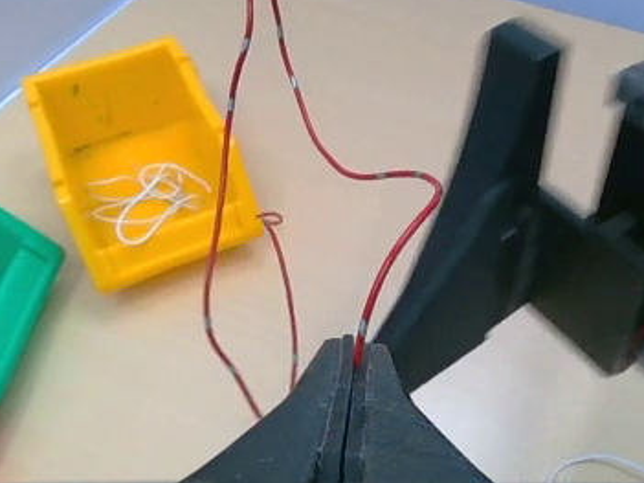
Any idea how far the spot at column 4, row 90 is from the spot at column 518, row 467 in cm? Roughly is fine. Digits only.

54

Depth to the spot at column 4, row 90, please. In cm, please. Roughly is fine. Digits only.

67

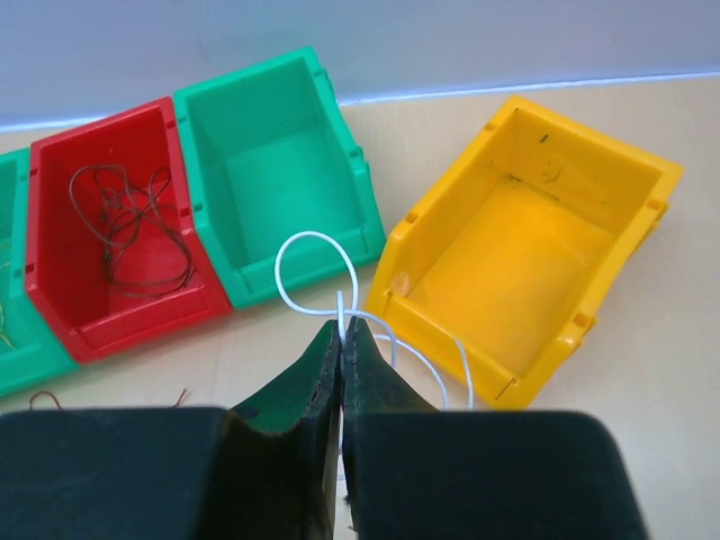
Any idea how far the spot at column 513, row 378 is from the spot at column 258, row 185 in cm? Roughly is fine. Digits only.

27

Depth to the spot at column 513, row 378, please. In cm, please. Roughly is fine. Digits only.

26

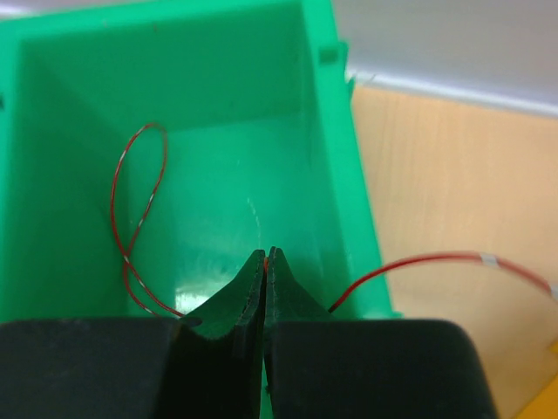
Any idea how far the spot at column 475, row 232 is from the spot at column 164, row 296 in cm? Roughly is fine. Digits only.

16

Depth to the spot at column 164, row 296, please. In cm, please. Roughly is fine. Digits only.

18

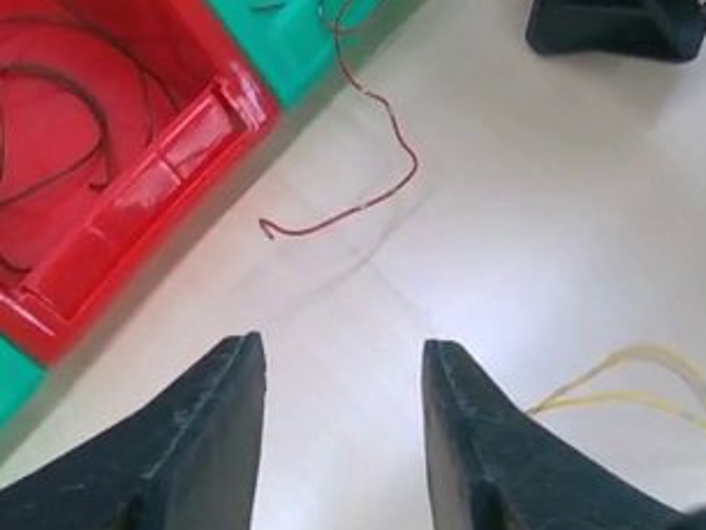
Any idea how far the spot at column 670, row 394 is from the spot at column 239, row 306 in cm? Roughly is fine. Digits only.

16

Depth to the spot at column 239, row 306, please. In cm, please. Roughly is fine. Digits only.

33

